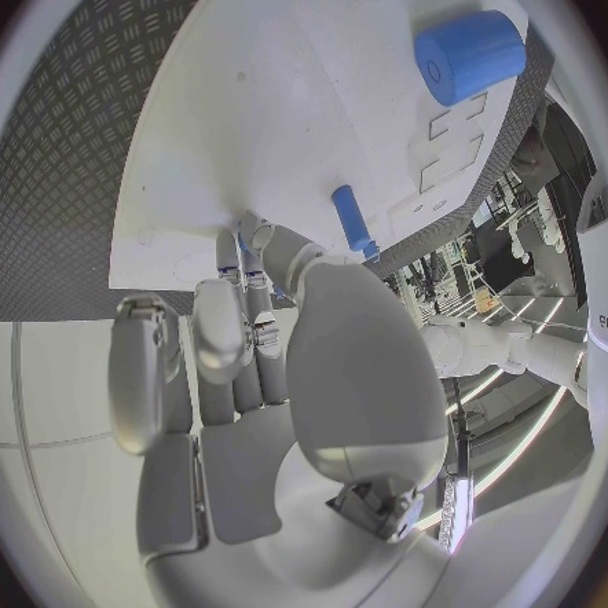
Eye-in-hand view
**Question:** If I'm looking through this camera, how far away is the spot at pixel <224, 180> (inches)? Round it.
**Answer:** 4 inches.

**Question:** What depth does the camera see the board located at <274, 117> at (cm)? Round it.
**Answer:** 7 centimetres.

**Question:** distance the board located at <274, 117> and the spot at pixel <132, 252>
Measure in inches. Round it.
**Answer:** 5 inches.

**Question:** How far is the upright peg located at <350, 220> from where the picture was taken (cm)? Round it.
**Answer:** 12 centimetres.

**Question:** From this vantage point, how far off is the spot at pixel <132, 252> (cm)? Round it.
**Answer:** 11 centimetres.

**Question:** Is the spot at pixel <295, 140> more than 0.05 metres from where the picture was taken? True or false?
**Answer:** True.

